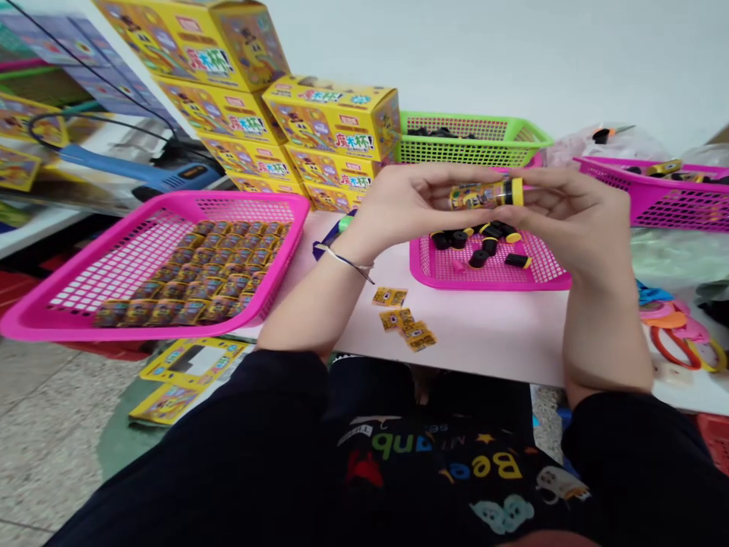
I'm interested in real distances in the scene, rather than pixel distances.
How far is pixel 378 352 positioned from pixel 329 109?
45.2 centimetres

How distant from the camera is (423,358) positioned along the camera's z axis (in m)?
0.34

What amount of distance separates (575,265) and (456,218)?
11.3 centimetres

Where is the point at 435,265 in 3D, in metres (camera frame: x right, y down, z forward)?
(0.134, -0.019, 0.441)

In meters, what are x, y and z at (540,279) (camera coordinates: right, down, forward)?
(0.318, 0.014, 0.375)

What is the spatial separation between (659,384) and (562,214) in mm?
384

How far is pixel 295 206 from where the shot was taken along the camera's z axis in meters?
0.50

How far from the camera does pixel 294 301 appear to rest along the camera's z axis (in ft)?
0.90

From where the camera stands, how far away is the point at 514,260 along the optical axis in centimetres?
40.8

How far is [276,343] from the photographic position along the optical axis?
29.7 cm

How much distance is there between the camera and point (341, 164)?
447 millimetres

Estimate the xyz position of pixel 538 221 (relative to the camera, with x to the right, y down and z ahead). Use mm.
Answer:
(130, -53, 156)

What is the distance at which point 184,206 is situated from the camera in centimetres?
55.8

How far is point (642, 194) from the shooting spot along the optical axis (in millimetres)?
235

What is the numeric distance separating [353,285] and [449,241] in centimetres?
28.3

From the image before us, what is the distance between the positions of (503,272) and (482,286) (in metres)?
0.14

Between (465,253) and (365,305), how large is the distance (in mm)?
233

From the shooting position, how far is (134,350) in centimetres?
133.8
